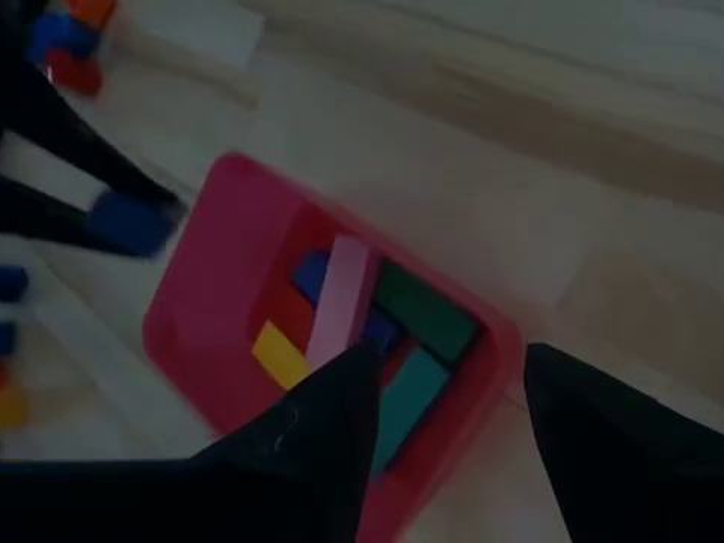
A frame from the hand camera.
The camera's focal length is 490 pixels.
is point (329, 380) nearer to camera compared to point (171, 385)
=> Yes
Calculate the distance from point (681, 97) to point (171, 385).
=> 36.9cm
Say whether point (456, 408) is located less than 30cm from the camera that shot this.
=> Yes
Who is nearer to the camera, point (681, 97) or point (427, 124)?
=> Point (681, 97)
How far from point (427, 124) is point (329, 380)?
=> 22.3cm
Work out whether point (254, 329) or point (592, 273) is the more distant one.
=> Point (254, 329)
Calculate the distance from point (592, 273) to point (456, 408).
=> 9.7cm
